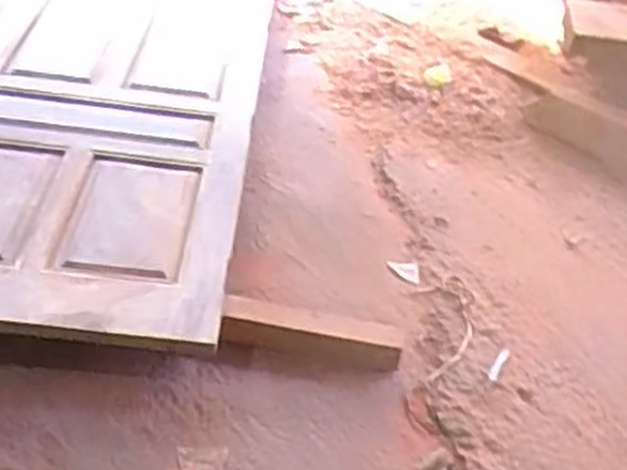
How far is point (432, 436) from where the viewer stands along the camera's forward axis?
1609 millimetres

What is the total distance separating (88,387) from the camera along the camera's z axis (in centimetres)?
158.7

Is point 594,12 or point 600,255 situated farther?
point 594,12

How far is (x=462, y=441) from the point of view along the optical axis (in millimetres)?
1592

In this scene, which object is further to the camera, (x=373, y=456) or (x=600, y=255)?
(x=600, y=255)

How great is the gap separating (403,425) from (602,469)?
0.387 m

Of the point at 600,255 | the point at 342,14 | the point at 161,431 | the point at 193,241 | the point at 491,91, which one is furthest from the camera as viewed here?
the point at 342,14

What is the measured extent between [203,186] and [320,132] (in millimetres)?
404

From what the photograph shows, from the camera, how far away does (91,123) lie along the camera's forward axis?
2.172 metres

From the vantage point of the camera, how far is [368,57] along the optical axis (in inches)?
106.72

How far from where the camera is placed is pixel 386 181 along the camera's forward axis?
2182mm

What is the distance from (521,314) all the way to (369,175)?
0.571 metres

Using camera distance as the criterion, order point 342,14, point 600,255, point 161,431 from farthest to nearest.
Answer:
point 342,14
point 600,255
point 161,431

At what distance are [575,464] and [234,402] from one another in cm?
67.4

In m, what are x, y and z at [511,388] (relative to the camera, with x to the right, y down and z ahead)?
(0.412, 0.318, 1.691)

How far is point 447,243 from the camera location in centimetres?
201.5

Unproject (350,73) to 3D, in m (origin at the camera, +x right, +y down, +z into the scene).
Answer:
(0.118, -0.520, 2.619)

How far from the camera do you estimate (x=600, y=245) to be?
6.723 feet

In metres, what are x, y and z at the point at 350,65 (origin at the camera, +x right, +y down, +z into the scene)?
(0.121, -0.560, 2.695)

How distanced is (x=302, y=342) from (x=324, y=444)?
9.10 inches

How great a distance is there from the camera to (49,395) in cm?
157.4

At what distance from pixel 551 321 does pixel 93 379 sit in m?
1.008
